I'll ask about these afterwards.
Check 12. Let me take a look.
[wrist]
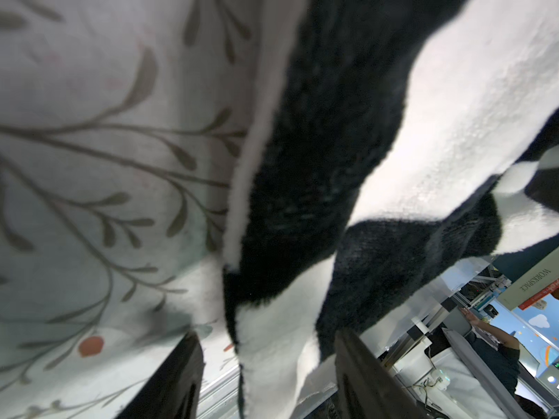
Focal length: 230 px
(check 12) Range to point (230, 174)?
around 6.5 cm
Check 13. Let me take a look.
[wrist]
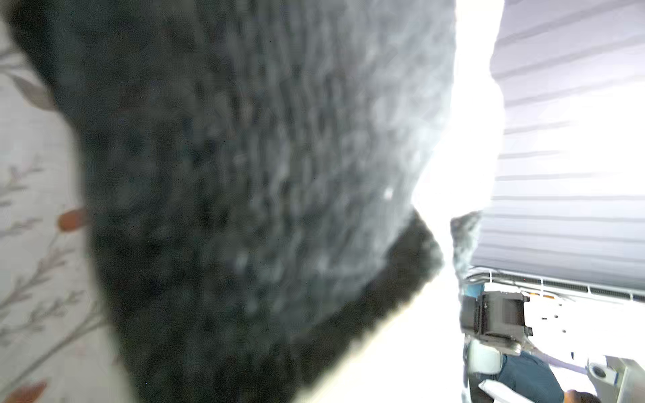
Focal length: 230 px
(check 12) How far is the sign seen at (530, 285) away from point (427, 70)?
around 76.8 cm
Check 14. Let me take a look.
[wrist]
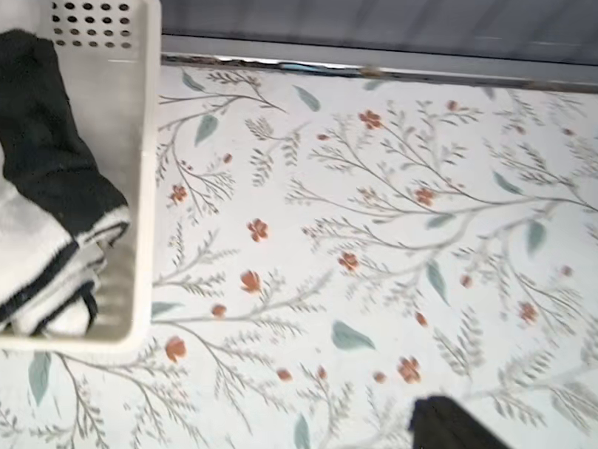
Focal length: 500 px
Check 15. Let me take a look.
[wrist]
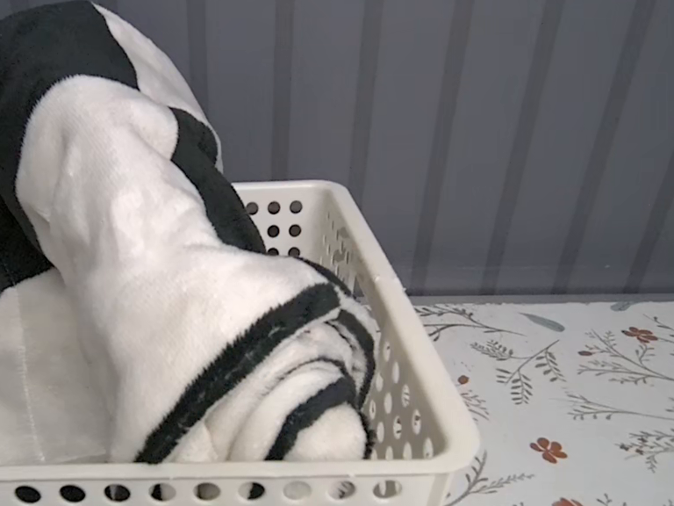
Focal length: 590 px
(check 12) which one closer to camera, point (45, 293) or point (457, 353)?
point (45, 293)
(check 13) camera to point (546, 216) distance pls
around 52.0 cm
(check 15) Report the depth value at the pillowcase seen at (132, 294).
around 17.7 cm
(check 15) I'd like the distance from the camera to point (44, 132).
around 22.4 cm
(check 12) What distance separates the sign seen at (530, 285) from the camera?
around 57.5 cm
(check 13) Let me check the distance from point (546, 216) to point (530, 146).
around 16.9 cm
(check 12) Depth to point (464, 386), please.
around 85.2 cm
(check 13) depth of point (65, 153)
around 6.6 cm
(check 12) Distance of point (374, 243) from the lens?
around 10.2 cm
